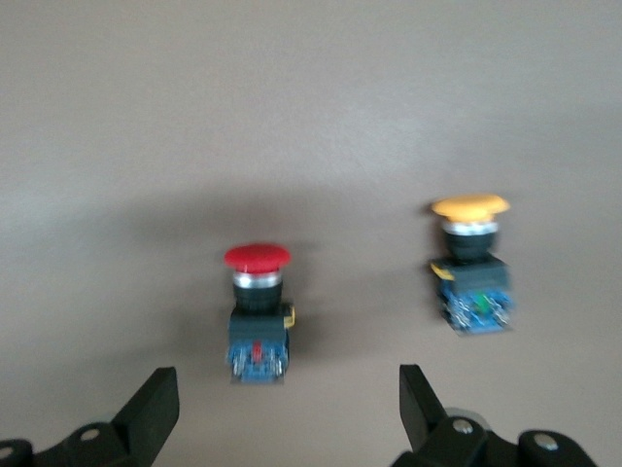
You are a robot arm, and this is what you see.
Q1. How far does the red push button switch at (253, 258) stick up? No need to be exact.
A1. ~24 millimetres

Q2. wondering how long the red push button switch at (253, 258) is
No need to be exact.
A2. ~38 millimetres

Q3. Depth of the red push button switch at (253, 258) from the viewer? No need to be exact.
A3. ~215 millimetres

